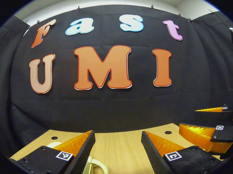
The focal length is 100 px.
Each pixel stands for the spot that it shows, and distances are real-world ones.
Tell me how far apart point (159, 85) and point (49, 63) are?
805 millimetres

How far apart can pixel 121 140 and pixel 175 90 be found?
1.927 ft

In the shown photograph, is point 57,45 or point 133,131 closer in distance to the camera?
point 57,45

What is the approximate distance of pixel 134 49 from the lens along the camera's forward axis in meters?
0.584

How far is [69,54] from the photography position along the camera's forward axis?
1.800ft

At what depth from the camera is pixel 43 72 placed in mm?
544

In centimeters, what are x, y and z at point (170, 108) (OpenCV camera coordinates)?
(43.3, 18.9, 66.7)

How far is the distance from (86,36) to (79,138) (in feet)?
2.212

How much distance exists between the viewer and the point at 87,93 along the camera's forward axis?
58.4 centimetres

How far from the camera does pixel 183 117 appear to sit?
69.6cm

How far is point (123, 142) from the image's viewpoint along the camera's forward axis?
0.520 metres

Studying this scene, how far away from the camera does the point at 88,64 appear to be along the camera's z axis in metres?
0.558

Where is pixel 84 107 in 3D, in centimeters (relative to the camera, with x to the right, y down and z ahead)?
(-21.3, 15.2, 59.6)

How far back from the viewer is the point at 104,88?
1.936 feet

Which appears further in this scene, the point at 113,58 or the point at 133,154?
the point at 113,58

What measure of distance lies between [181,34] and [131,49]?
25.04 inches

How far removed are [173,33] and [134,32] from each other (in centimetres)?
40.4

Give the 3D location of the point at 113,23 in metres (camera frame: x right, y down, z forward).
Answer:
(-0.028, -0.552, 0.567)

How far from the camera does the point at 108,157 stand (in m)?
0.371

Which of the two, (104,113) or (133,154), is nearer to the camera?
(133,154)

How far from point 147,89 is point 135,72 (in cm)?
15.4

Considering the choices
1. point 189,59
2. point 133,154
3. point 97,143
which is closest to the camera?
point 133,154

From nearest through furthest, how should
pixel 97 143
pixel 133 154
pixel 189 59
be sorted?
pixel 133 154, pixel 97 143, pixel 189 59
